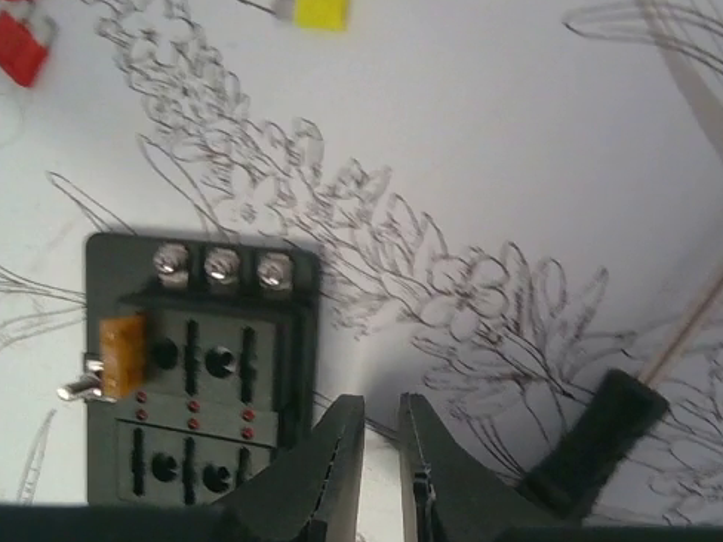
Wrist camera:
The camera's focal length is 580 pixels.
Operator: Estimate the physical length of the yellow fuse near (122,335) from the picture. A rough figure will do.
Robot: ~2 centimeters
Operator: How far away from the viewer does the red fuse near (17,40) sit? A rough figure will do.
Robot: ~16 centimeters
